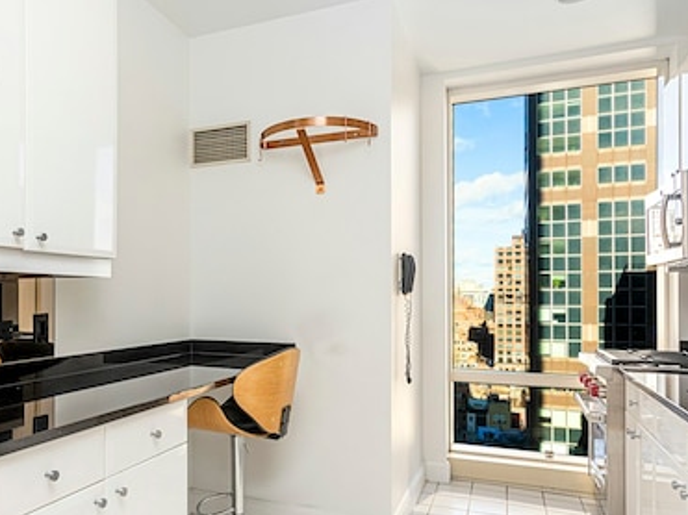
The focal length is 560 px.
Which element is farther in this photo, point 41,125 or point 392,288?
point 392,288

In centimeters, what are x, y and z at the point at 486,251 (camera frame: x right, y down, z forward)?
(96, -3, 411)

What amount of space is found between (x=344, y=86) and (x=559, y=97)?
69.2 inches

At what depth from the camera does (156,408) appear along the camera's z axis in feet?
5.65

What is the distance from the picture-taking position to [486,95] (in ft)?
13.6

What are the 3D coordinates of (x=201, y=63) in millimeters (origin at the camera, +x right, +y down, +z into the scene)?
(-862, -1144, 3313)

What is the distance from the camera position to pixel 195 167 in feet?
10.7

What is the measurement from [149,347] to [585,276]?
2.85 m

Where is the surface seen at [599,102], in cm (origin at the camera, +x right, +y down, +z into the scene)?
(162, -99, 403)

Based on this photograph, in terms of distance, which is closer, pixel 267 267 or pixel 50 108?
pixel 50 108

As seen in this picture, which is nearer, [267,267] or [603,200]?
[267,267]

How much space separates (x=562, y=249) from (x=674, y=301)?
70 cm

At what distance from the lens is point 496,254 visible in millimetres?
4087

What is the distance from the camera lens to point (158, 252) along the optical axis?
292cm

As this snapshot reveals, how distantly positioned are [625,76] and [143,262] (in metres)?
3.20

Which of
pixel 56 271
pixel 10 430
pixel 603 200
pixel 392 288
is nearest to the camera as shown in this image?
pixel 10 430

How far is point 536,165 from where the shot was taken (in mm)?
4063

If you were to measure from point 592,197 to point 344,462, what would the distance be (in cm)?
241

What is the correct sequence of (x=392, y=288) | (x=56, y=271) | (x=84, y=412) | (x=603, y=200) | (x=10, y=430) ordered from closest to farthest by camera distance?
(x=10, y=430) → (x=84, y=412) → (x=56, y=271) → (x=392, y=288) → (x=603, y=200)

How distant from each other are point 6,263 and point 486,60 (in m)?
3.30

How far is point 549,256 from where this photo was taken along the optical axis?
158 inches

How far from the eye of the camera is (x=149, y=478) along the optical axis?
1671mm

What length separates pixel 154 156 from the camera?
9.61ft
